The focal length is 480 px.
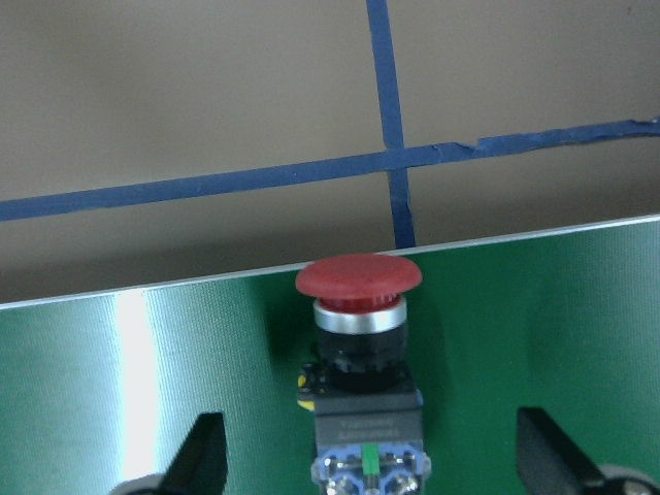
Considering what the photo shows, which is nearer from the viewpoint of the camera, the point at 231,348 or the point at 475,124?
the point at 231,348

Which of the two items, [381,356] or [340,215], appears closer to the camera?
[381,356]

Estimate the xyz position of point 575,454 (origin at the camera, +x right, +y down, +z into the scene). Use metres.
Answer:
(0.059, 0.050, 0.116)

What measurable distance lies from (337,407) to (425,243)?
11.7 centimetres

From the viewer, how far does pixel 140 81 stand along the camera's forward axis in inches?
9.47

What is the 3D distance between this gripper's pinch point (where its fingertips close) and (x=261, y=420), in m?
0.041

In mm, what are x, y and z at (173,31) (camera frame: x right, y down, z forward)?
(-79, -108, 239)

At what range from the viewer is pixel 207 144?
0.794ft

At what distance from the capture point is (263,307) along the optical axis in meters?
0.173

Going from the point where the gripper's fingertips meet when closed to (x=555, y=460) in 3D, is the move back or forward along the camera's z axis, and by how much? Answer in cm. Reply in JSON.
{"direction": "back", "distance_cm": 4.2}

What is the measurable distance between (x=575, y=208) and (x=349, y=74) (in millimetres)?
133

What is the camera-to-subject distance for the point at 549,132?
0.241m

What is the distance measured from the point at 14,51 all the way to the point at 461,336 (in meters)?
0.254

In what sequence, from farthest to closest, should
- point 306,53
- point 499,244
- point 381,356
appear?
point 306,53
point 499,244
point 381,356

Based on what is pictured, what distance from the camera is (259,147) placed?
0.242 metres

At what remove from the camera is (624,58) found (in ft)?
0.785

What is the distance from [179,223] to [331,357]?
12.8 centimetres

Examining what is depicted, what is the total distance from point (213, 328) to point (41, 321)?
6.3 centimetres

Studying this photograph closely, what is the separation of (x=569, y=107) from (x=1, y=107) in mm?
287

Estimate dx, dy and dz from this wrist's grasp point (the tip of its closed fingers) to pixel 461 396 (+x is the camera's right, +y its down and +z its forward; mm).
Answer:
(35, -3, 15)

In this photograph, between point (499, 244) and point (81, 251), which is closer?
point (499, 244)

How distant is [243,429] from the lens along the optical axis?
17.5cm

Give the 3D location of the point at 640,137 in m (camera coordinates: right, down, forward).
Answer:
(0.156, -0.056, 0.241)

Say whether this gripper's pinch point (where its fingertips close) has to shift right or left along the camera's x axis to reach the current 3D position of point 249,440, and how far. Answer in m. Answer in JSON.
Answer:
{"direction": "left", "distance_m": 0.042}

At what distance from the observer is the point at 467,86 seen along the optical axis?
240mm

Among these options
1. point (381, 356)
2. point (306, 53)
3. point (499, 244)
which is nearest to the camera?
point (381, 356)

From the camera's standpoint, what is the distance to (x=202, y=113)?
0.241 meters
